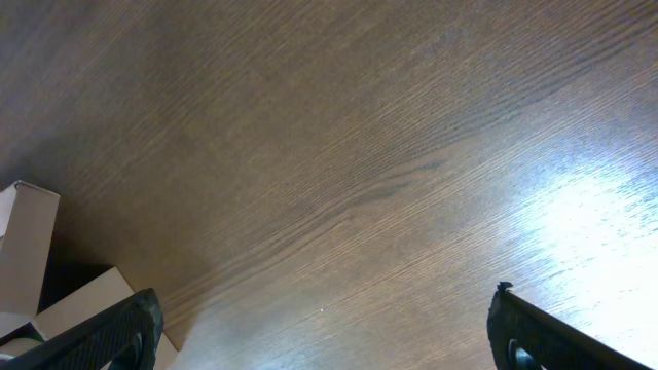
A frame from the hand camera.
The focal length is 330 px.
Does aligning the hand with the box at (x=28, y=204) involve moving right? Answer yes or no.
No
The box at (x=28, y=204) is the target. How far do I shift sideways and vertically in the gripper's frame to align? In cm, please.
Left 31.1cm, down 9.1cm
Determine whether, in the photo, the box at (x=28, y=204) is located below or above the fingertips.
Above
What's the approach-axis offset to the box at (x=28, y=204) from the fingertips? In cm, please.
Approximately 23.0cm
